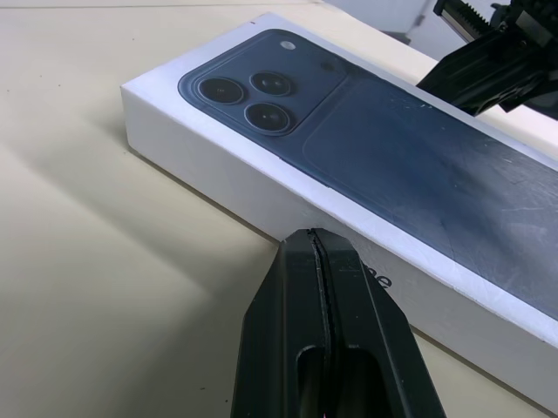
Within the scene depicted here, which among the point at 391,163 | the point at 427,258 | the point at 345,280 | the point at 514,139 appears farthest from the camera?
the point at 514,139

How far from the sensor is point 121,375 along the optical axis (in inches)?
2.93

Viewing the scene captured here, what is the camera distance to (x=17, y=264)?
85mm

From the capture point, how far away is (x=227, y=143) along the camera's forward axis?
0.10 m

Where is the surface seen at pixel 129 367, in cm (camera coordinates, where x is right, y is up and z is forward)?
(-3.4, -3.5, 7.6)

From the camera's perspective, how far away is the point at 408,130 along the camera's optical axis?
0.439 feet

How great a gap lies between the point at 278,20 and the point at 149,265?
0.434 feet

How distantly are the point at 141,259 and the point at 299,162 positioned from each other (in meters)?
0.05

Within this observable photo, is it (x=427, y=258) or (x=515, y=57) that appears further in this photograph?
(x=515, y=57)

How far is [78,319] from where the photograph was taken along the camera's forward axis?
81 millimetres

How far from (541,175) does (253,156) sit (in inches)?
4.78

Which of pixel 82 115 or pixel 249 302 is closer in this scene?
pixel 249 302

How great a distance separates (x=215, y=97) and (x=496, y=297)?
0.331 feet

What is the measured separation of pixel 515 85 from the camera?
0.532ft

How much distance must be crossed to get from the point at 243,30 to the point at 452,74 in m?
0.10

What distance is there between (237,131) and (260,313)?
6.1 centimetres

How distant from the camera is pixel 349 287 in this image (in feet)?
0.22

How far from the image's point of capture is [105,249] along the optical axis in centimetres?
9.6

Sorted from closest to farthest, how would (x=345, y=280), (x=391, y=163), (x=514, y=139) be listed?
1. (x=345, y=280)
2. (x=391, y=163)
3. (x=514, y=139)

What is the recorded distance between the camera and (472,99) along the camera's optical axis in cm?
16.3

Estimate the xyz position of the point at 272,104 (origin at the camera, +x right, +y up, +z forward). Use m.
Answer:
(-0.002, 0.037, 0.119)

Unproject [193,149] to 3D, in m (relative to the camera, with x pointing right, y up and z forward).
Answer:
(-0.026, 0.019, 0.106)

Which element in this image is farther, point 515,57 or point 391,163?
point 515,57
